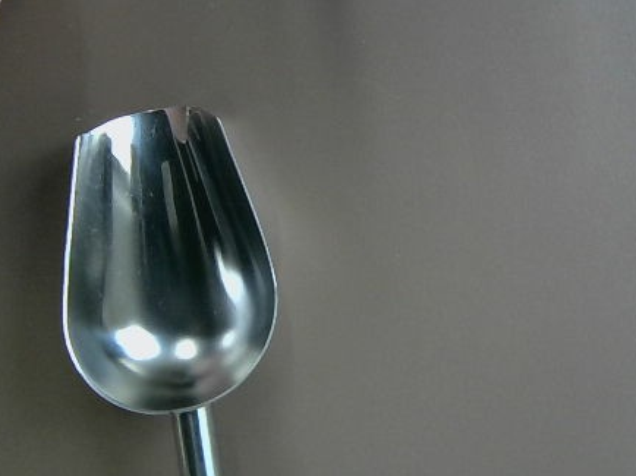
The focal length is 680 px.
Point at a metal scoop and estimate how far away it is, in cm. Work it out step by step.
Location: (169, 276)
Edges: (64, 329), (269, 336)
Size in pixels = sqrt((269 - 64)**2 + (336 - 329)**2) = 205 px
Physical size ~ 9.2 cm
Distance = focal length * physical size / size in pixels = 680 * 9.2 / 205 = 30.5 cm
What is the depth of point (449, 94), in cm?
35.7
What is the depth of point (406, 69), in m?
0.35
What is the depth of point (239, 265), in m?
0.32
